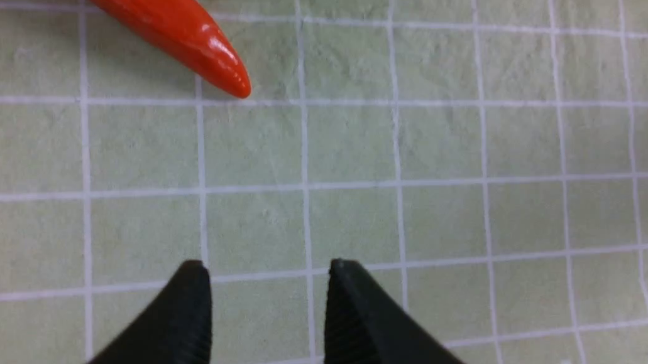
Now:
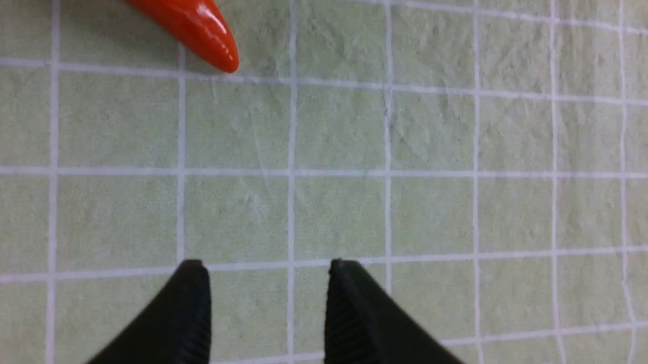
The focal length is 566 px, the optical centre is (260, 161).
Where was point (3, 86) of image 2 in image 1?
[40, 121]
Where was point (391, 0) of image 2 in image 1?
[393, 23]
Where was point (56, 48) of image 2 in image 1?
[85, 85]
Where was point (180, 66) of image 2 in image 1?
[197, 95]
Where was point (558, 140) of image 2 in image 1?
[565, 145]
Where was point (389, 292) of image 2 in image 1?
[402, 294]
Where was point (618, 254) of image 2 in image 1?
[633, 252]
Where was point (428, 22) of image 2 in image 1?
[429, 40]
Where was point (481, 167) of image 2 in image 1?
[490, 174]
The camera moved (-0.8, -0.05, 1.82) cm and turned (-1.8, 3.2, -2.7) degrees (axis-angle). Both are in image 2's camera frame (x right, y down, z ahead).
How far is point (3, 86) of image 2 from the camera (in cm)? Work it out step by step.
Match in image 1: (40, 121)
Lens distortion: small
With the camera's turn undone = (40, 121) rotated by (1.8, -3.2, 2.7) degrees = (5, 91)
Shift in y = 91 - 86 = 5 px, too small to triangulate
Depth ≈ 21.0 cm
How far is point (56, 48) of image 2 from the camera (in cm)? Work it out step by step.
Match in image 1: (85, 85)
Lens distortion: small
With the camera's turn undone = (85, 85) rotated by (1.8, -3.2, 2.7) degrees = (53, 56)
Shift in y = 56 - 48 = 8 px, too small to triangulate
Depth ≈ 21.7 cm
